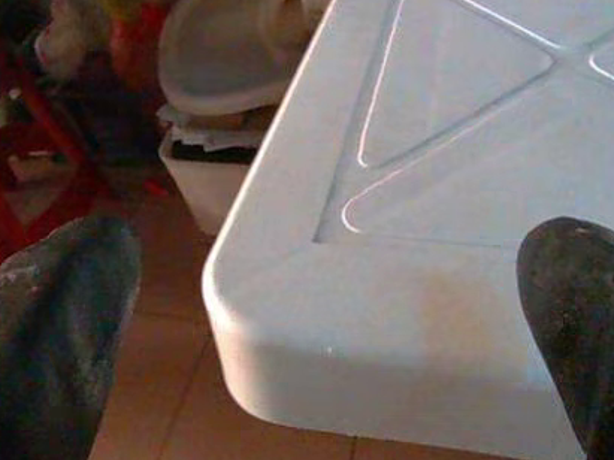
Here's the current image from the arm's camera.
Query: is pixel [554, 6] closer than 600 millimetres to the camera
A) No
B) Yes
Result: B
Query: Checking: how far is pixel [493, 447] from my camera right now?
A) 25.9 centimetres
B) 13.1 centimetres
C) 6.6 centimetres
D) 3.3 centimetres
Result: B
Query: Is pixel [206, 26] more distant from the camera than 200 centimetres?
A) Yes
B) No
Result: B
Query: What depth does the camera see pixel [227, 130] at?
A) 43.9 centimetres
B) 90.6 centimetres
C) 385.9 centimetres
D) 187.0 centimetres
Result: B
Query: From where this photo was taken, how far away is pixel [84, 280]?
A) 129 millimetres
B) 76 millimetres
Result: B
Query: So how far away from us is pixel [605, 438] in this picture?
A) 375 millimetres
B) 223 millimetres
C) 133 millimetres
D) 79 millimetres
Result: D
